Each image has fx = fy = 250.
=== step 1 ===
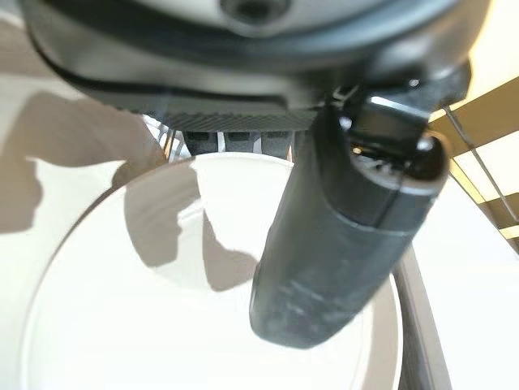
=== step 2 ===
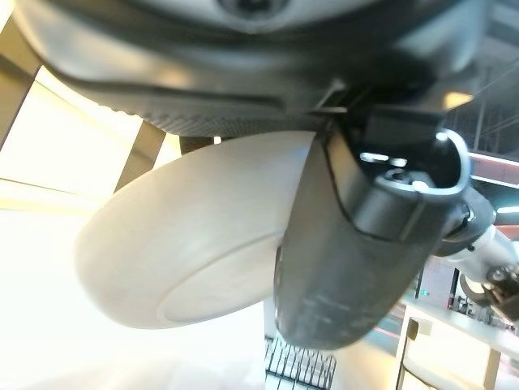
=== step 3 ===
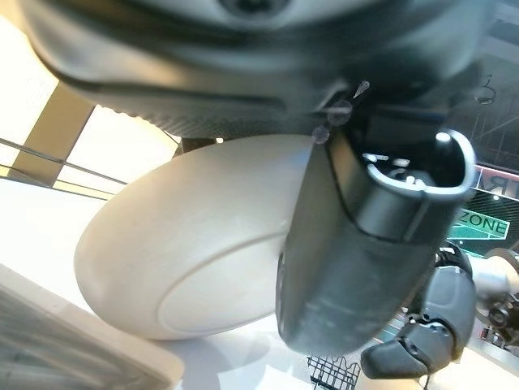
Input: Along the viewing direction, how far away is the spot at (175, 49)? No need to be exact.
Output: 40 mm
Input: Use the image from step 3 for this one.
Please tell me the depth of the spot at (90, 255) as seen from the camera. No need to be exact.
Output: 105 mm
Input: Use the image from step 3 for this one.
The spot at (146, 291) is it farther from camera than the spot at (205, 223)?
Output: Yes
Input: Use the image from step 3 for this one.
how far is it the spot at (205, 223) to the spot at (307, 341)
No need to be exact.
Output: 59 mm
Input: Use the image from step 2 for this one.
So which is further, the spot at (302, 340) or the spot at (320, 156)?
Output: The spot at (302, 340)
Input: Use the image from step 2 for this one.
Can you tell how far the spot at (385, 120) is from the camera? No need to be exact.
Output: 58 mm
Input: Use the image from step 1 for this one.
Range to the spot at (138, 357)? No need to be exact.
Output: 140 mm
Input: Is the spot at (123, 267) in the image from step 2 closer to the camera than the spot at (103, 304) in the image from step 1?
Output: Yes
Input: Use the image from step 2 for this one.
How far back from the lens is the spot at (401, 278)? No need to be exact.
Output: 63 mm
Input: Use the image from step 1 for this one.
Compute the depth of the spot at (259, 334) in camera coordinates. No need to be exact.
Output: 86 mm
